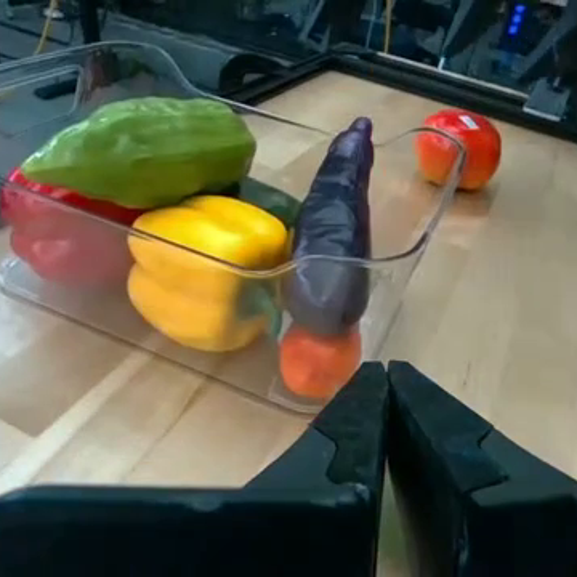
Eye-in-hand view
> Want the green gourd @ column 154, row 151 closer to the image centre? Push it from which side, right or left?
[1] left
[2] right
[1] left
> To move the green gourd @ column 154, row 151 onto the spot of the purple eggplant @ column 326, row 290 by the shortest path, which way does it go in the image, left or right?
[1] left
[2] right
[2] right
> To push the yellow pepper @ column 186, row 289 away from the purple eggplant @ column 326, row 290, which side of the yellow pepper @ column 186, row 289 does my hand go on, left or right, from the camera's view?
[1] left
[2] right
[2] right
